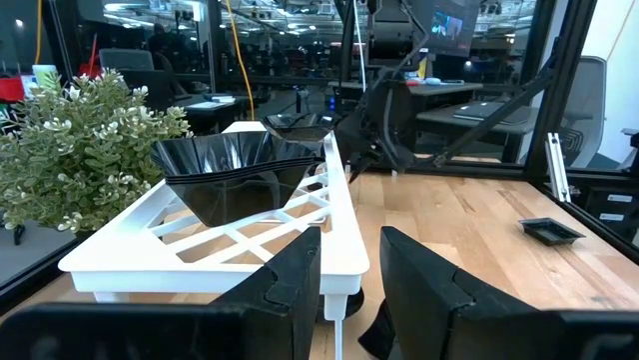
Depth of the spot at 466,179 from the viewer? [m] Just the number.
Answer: 0.733
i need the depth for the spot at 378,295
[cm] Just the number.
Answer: 35.3
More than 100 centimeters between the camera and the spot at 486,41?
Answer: Yep
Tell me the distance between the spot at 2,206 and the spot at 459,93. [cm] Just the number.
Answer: 151.7
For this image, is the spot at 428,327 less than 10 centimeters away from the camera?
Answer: Yep
